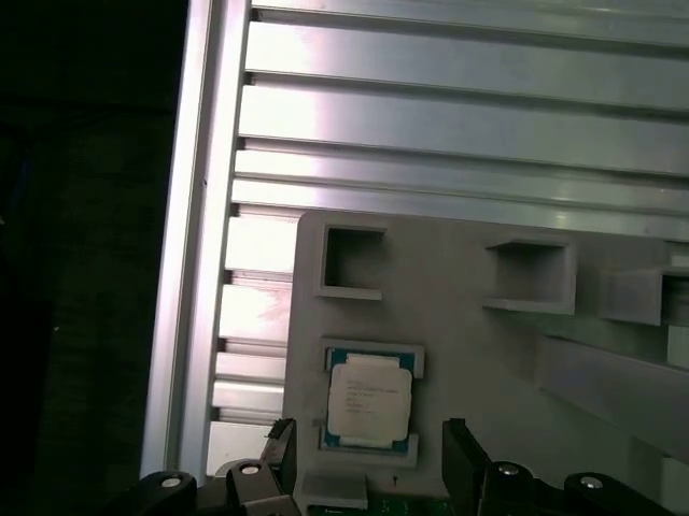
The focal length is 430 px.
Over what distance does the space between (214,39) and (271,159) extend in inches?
3.21

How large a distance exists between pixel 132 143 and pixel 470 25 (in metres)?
1.048

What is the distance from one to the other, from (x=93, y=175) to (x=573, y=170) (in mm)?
1155

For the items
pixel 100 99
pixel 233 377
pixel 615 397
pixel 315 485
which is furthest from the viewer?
pixel 100 99

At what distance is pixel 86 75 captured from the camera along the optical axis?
1.087m

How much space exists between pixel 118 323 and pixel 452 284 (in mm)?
1053

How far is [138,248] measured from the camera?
1081mm

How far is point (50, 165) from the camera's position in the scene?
1089 millimetres

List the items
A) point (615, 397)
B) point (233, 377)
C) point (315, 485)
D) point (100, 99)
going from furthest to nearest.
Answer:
point (100, 99), point (233, 377), point (315, 485), point (615, 397)

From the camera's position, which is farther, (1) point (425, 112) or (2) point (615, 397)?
(1) point (425, 112)

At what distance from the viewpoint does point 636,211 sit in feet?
0.828

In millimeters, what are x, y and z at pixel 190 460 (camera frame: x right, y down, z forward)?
(-89, 115, 246)

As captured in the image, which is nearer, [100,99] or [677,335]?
[677,335]

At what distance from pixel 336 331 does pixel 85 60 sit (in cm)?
121.1

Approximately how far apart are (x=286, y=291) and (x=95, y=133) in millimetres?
1094

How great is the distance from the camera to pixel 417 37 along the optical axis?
0.838ft

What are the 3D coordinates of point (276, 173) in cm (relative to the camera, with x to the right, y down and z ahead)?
(-4.0, -5.4, 25.4)

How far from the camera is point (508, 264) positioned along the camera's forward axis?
24.3 cm

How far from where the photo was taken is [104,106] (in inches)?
42.15

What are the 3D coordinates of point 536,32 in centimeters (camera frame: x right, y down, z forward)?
(11.7, -14.0, 25.6)

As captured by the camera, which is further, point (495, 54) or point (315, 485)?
point (495, 54)

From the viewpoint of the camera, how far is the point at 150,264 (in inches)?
42.49

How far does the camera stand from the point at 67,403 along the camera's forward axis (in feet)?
3.499
